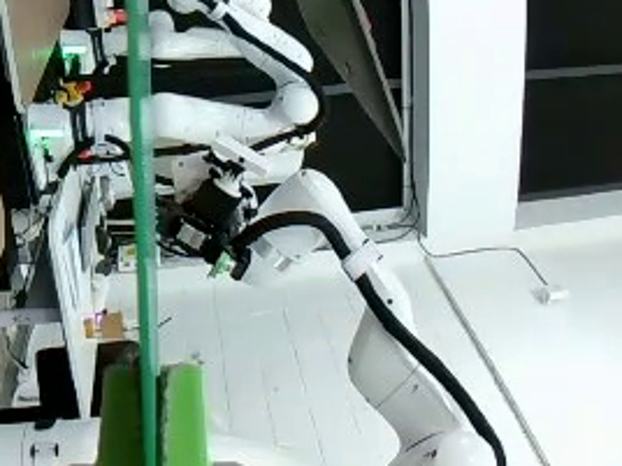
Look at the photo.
[INFO] camera depth of the surface at (x=356, y=168) (m): 5.40
[INFO] camera depth of the surface at (x=576, y=386) (m): 4.07
[INFO] camera depth of the surface at (x=588, y=12) (m): 5.06
[INFO] camera depth of the surface at (x=302, y=379) (m): 4.46
[INFO] camera depth of the surface at (x=73, y=279) (m): 2.14
[INFO] camera depth of the surface at (x=449, y=321) (m): 4.68
